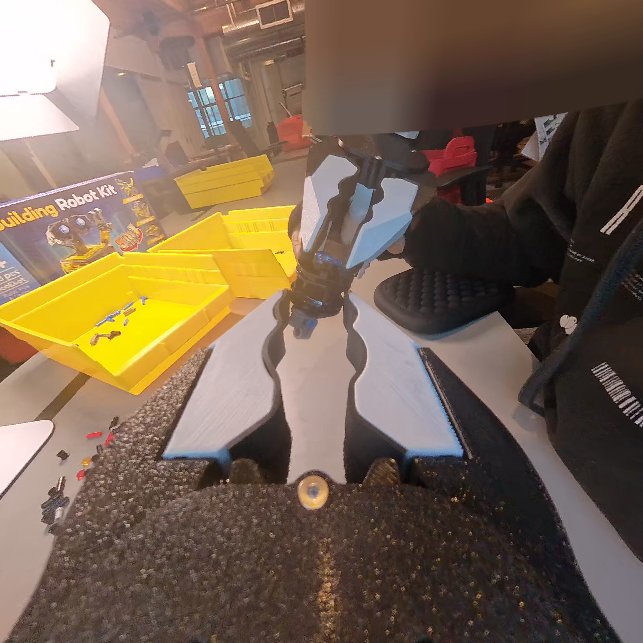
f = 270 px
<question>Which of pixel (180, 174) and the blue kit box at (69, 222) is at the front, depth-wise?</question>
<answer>blue kit box at (69, 222)</answer>
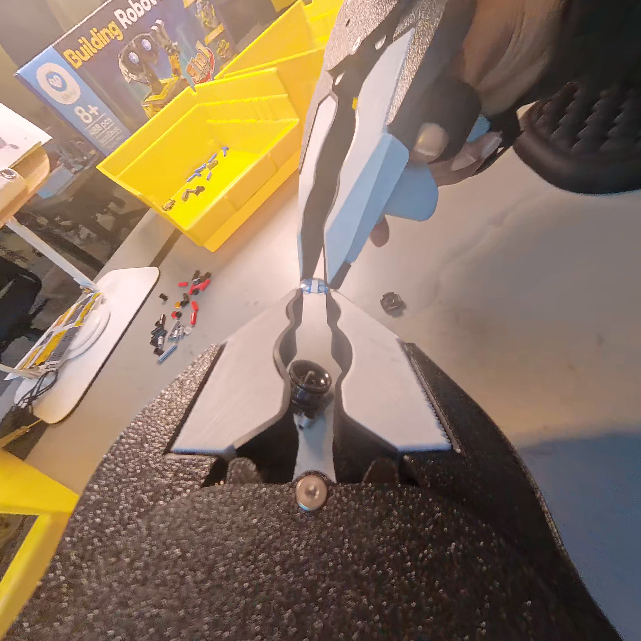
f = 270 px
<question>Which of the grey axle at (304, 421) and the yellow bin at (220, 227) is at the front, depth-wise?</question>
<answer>grey axle</answer>
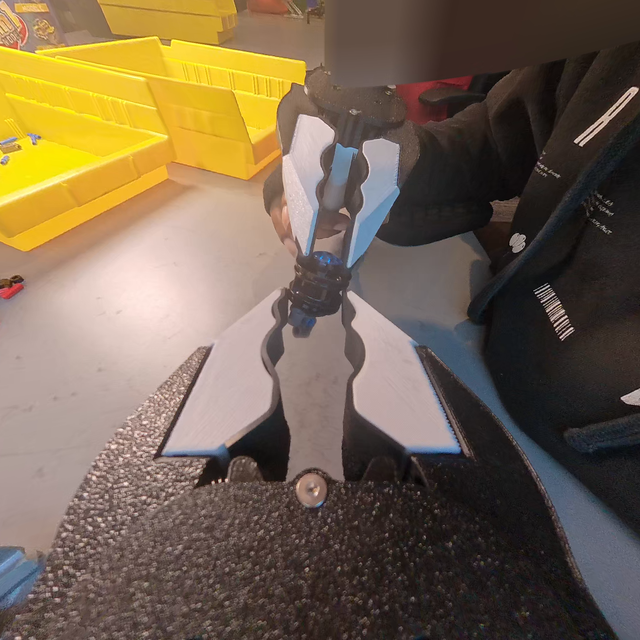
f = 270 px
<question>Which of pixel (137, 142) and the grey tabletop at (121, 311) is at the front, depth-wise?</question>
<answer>grey tabletop at (121, 311)</answer>
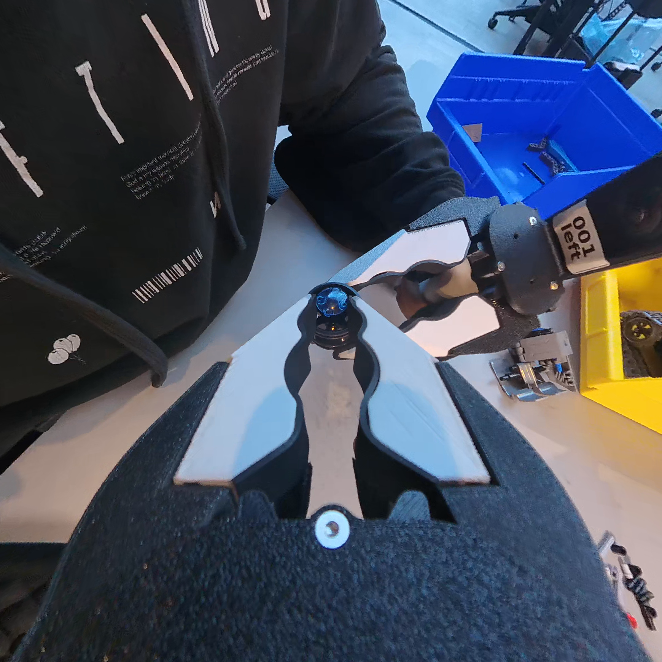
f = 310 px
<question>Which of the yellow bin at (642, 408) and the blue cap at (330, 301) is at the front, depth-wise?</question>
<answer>blue cap</answer>
